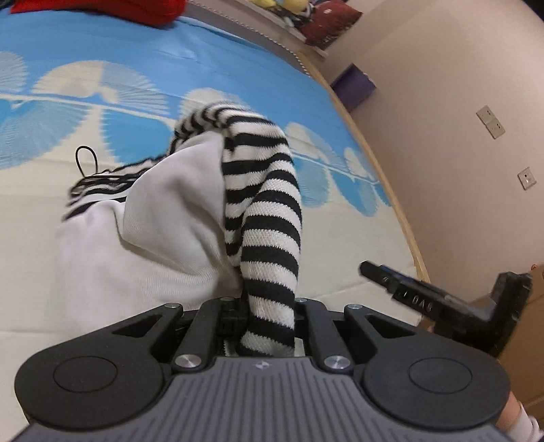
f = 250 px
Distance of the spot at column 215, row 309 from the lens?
Somewhere near 0.096 meters.
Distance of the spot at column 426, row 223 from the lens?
Somewhere near 1.089 meters.
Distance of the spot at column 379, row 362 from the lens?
Somewhere near 0.056 meters.
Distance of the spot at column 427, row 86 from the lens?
Somewhere near 0.998 meters.
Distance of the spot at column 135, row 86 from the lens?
Somewhere near 0.377 meters.
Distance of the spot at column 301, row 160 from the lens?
Somewhere near 0.615 meters.
